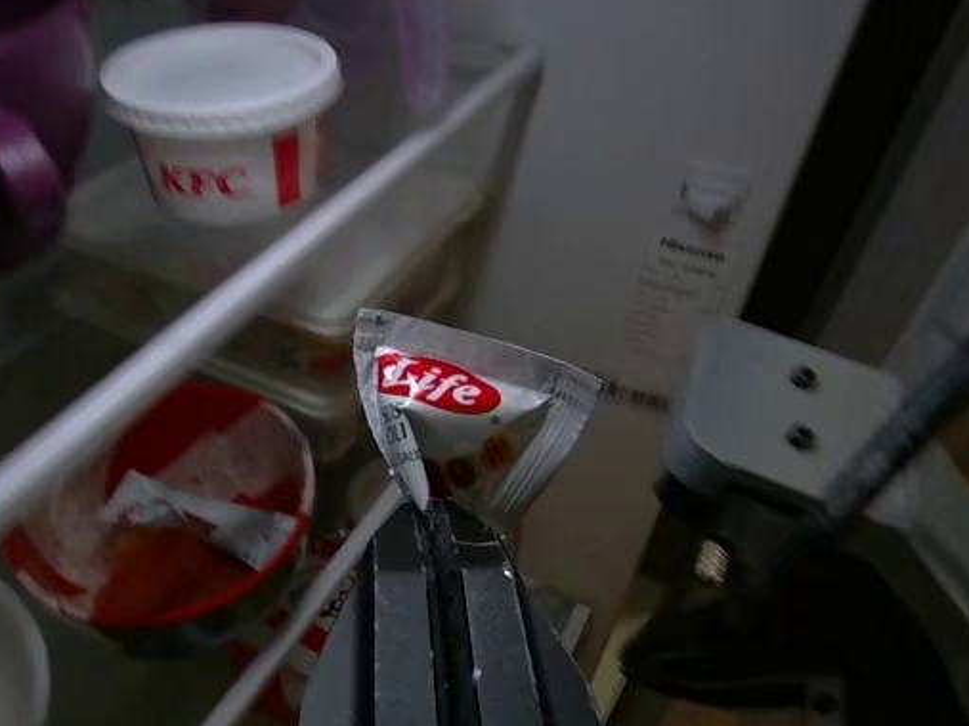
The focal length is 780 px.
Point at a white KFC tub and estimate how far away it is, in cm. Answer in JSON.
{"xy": [222, 113], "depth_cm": 18.9}
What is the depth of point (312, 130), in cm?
20.7
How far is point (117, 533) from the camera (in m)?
0.279
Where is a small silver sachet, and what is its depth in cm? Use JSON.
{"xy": [467, 421], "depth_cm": 11.8}
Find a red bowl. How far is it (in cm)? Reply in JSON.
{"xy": [163, 532], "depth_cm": 28.2}
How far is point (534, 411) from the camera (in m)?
0.121
